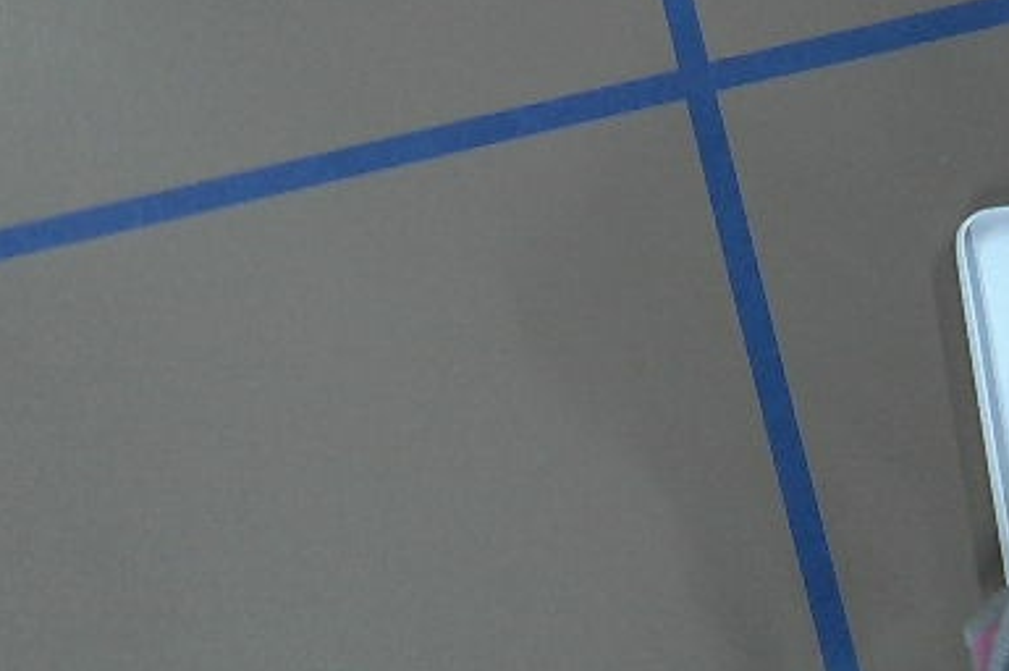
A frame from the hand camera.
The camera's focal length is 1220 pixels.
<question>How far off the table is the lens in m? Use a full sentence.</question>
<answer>The camera is 0.392 m above the table.</answer>
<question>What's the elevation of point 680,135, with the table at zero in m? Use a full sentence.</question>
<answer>Relative to the table, the height of point 680,135 is 0.000 m.</answer>
